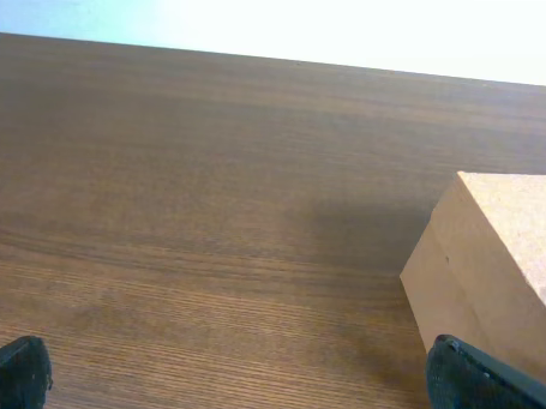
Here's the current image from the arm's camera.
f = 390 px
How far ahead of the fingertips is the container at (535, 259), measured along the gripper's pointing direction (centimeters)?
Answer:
About 7.9 centimeters.
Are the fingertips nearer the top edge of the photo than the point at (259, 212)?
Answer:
No.
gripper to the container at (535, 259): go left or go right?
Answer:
Right.
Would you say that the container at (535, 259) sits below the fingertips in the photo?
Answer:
No.
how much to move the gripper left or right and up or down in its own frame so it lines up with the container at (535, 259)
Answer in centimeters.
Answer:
13.4 centimeters right, 2.2 centimeters down.
